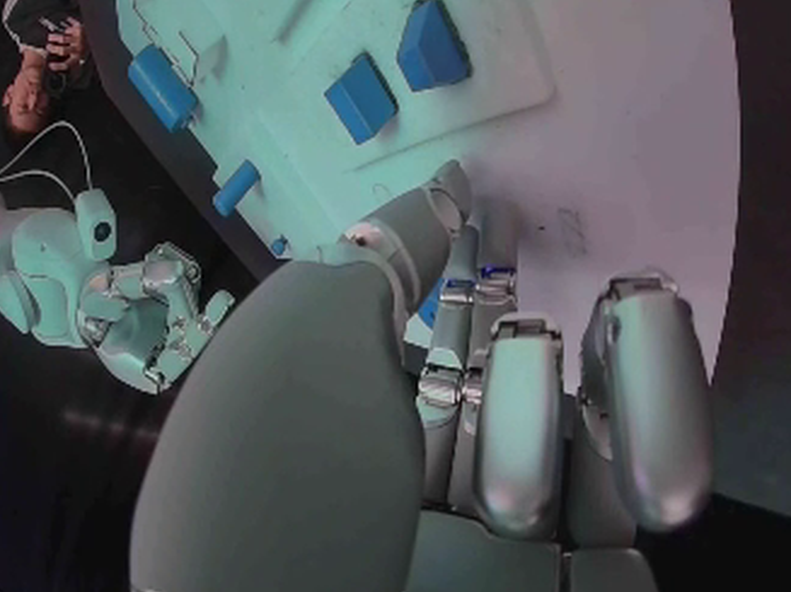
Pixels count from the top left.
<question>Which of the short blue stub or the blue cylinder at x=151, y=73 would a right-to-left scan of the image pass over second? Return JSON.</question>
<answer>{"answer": "the blue cylinder"}</answer>
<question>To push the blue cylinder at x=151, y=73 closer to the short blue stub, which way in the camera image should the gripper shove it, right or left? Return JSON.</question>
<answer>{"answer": "right"}</answer>
